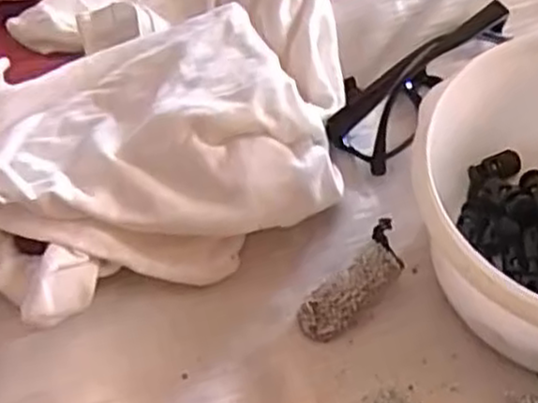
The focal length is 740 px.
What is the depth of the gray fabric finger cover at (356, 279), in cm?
34.9
